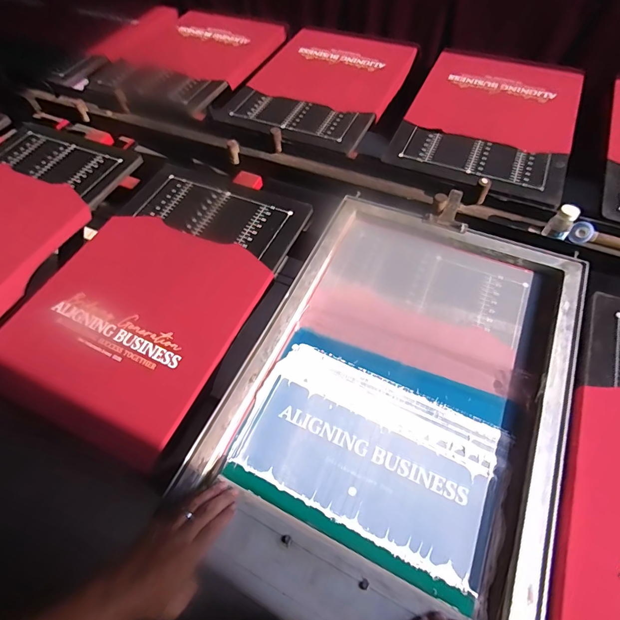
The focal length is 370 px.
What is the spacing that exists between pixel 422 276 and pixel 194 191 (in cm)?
54.5

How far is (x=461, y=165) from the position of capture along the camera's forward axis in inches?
34.34

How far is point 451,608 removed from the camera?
42.5cm

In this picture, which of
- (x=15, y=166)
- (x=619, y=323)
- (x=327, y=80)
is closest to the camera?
(x=619, y=323)

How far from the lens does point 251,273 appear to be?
722 mm

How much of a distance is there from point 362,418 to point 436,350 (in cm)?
16.8

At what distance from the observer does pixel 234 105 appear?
3.413ft

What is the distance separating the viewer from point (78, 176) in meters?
0.886

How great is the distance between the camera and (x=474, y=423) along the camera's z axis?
1.824 feet

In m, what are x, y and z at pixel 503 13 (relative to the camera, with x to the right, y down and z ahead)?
(0.678, -1.039, 1.312)

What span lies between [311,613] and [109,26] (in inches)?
78.04

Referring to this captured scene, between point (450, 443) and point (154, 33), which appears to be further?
point (154, 33)

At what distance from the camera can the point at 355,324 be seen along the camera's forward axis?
2.156 ft

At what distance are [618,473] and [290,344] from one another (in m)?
0.497

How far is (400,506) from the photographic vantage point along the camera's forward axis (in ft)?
1.658

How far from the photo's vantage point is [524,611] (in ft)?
1.384

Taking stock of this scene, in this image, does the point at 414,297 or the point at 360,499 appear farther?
the point at 414,297

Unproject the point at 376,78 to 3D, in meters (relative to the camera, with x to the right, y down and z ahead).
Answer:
(0.186, -0.652, 1.053)

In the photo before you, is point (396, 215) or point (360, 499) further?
point (396, 215)

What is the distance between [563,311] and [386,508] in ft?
1.395

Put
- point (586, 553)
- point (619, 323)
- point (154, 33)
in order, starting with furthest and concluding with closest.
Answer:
point (154, 33) → point (619, 323) → point (586, 553)

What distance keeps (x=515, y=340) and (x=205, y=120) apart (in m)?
0.928

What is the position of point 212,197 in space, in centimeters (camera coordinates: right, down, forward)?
(-22.2, -25.6, 85.4)
